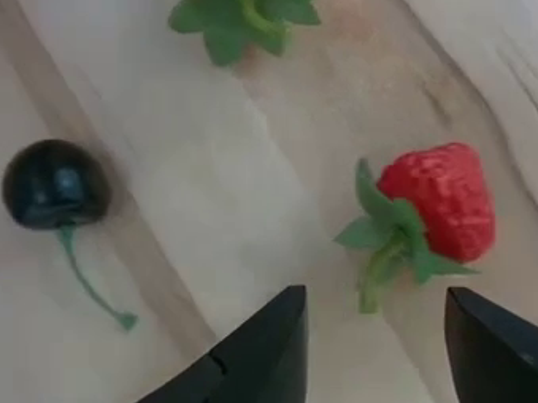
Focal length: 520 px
- Would a block dropped immediately to the image-right of the red strawberry seen at (434, 202) crowd the space between the red strawberry seen at (434, 202) and the dark cherry seen at (56, 188)?
= no
- Which direction, left or right, must x grow across the image so that the red strawberry seen at (434, 202) gets a larger x than the dark cherry seen at (56, 188)?
= right
